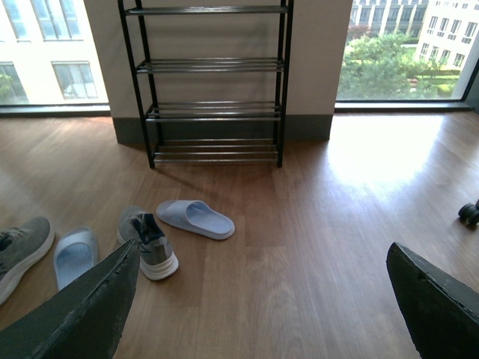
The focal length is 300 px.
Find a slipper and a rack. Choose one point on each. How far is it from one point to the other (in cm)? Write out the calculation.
Slipper: at (191, 216), depth: about 83.2 cm
Rack: at (148, 67), depth: about 106.6 cm
Gap across the image: about 54.5 cm
Depth gap = 106.6 - 83.2 = 23.4 cm
Straight-line distance = sqrt(gap across the image^2 + depth gap^2) = sqrt(54.5^2 + 23.4^2) = 59.3 cm
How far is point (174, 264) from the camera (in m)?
0.702
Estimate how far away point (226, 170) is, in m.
1.125
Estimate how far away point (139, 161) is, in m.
1.172
